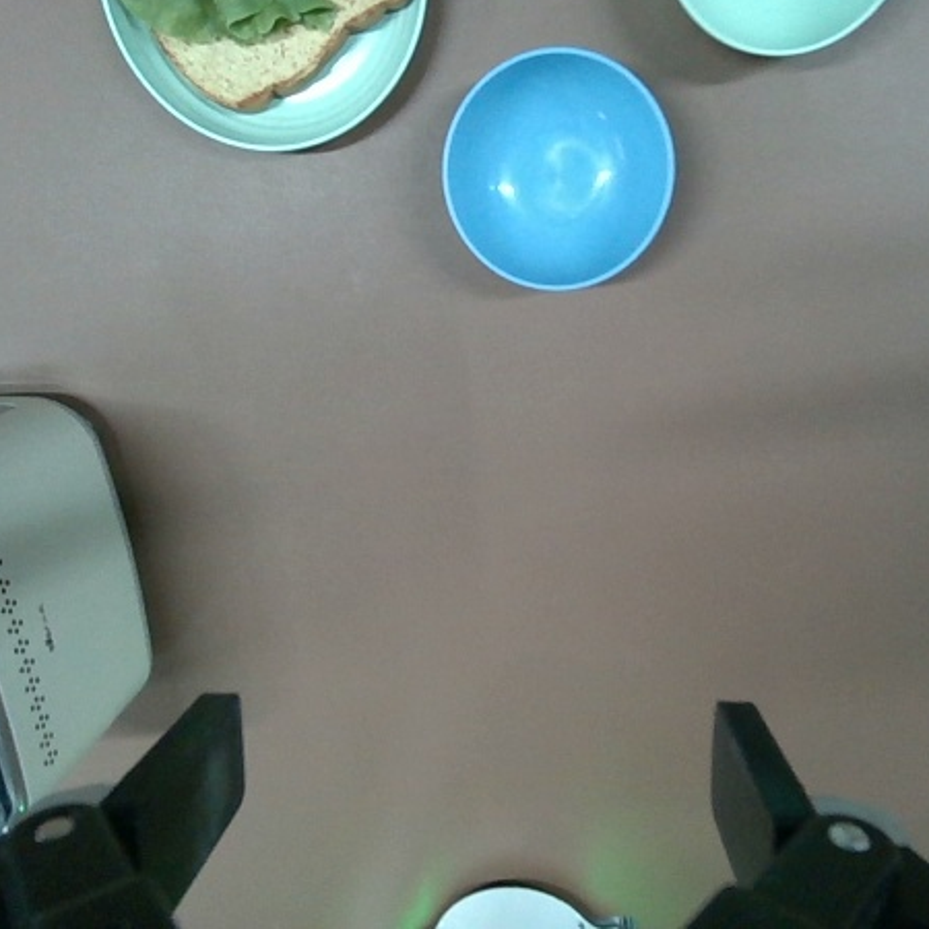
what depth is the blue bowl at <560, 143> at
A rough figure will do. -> 50 cm.
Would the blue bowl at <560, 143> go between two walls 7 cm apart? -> No.
